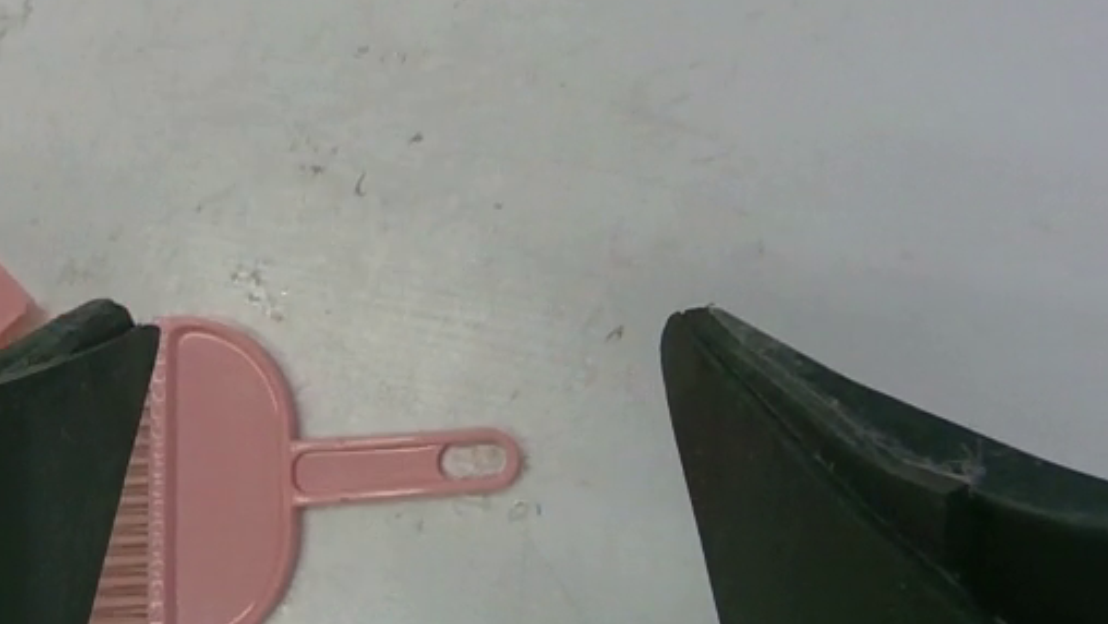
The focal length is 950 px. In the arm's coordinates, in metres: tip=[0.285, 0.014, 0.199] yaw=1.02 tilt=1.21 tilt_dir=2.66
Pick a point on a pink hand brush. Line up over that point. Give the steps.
Pink hand brush: at (225, 476)
Spot straight below the gripper: (508, 437)
Error right in the image ≈ -0.104 m
Error up in the image ≈ -0.012 m
Image right, in the arm's axes = (cos(yaw), sin(yaw)) = (cos(1.02), sin(1.02)) = (0.523, 0.852)
Image up, in the arm's axes = (-sin(yaw), cos(yaw)) = (-0.852, 0.523)
Move = error right × image right + error up × image up = -0.104 × (0.523, 0.852) + (-0.012) × (-0.852, 0.523) = (-0.044, -0.095) m
New position = tip + move = (0.285, 0.014) + (-0.044, -0.095) = (0.241, -0.081) m
Distance to move = √((-0.044)² + (-0.095)²) = 0.105 m
Lined up to begin with (within 0.02 m)? 0.105 ≥ 0.02, so no
